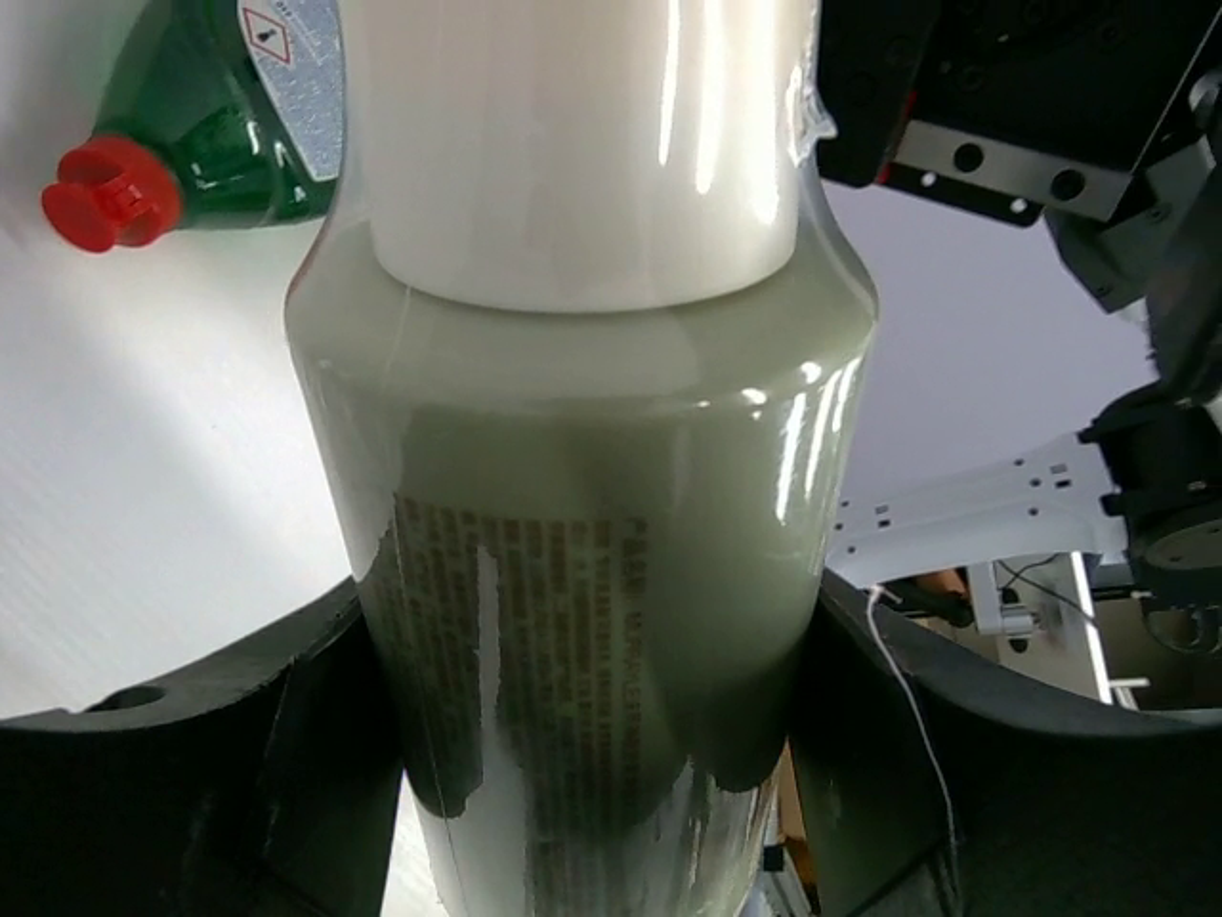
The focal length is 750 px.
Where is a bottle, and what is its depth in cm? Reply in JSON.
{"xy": [579, 314], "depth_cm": 6.7}
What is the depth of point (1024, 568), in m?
0.97
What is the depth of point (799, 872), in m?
0.89
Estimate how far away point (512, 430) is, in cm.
6.4
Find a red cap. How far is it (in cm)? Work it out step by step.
Position in the image: (117, 195)
Opposite edges: (60, 233), (161, 160)
Apparent span = √((161 − 60)² + (233 − 160)²) = 125 px
Physical span ≈ 3.5 cm
Distance from the camera = focal length × physical span / apparent span = 750 × 3.5 / 125 = 21.0 cm
